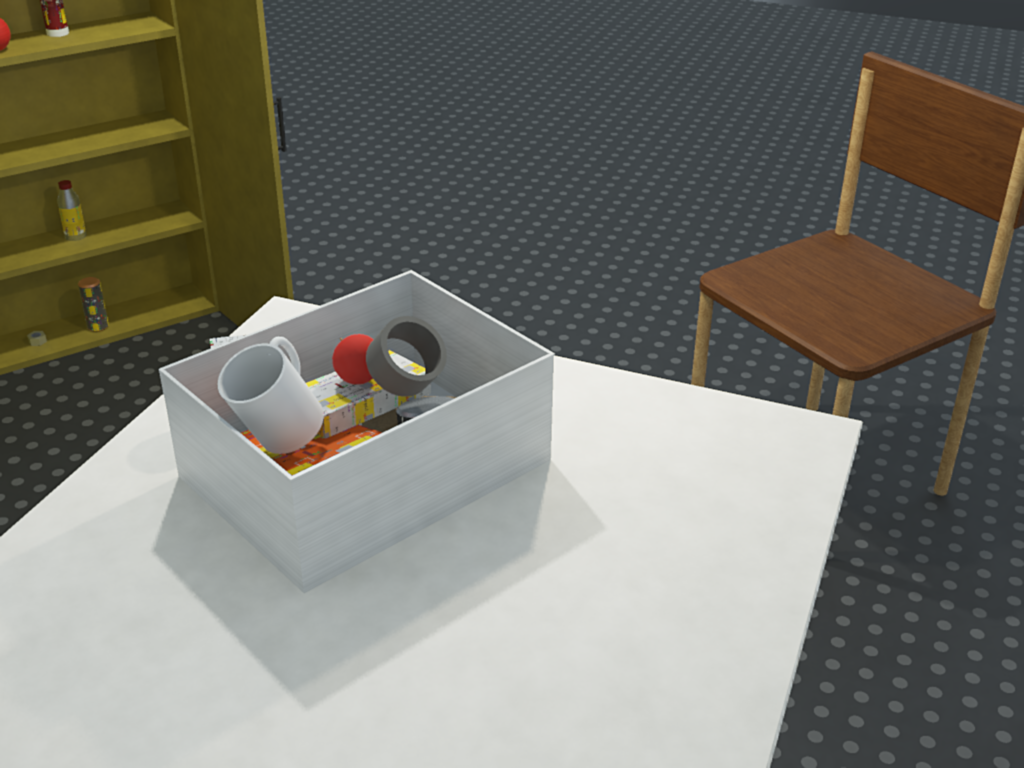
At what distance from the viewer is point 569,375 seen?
72.99 inches

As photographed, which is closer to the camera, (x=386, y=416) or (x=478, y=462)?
(x=478, y=462)

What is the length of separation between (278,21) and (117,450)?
4.090 meters

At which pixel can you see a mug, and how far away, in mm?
[278, 408], 1460 mm

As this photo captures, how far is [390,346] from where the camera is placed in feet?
5.910

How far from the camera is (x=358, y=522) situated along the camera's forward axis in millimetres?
1467

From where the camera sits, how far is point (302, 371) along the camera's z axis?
1706 mm

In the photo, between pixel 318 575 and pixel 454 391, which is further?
pixel 454 391

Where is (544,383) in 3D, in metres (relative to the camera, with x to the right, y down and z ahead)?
(0.042, -0.001, 1.597)

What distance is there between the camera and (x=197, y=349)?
3114mm

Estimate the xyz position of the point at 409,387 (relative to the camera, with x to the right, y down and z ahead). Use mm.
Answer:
(-130, 4, 1565)

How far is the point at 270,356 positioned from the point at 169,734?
18.19 inches

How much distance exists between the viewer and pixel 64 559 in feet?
4.929

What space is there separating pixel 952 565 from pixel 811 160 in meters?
2.030

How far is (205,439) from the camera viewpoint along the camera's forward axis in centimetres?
151.5

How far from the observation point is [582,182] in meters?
3.983

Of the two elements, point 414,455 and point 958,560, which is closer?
point 414,455

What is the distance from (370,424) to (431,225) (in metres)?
2.105
